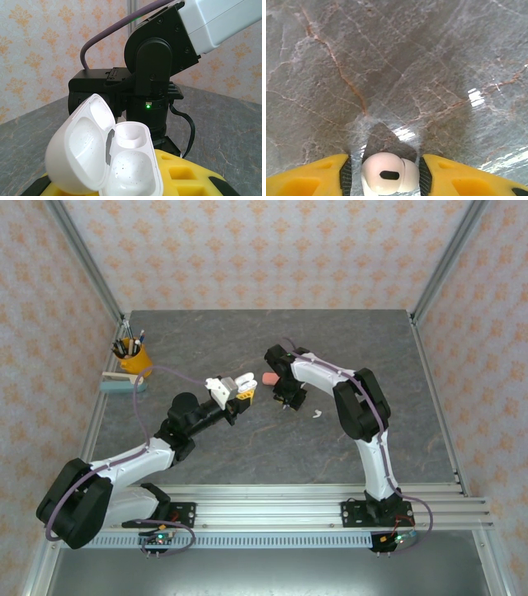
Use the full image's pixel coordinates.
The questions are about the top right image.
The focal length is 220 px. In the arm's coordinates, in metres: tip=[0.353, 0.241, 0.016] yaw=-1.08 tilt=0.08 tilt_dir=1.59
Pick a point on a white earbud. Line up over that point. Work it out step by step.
White earbud: pixel (385, 174)
Going straight down, the gripper lands at: (385, 163)
Gap right in the picture ~ 0.001 m
Gap up in the picture ~ 0.005 m, ignoring height (the point only appears below the landing spot because of the viewpoint)
Picture right, in the arm's axes = (cos(yaw), sin(yaw)) = (cos(-1.08), sin(-1.08)) = (0.471, -0.882)
Picture up, in the arm's axes = (-sin(yaw), cos(yaw)) = (0.882, 0.471)
Move = gap right * picture right + gap up * picture up = 0.001 * (0.471, -0.882) + 0.005 * (0.882, 0.471) = (0.005, 0.001) m
Target = tip + move = (0.353, 0.241) + (0.005, 0.001) = (0.358, 0.242) m
Distance to move = sqrt(0.005**2 + 0.001**2) = 0.005 m
Lined up already (within 0.02 m)? 0.005 < 0.02, so yes
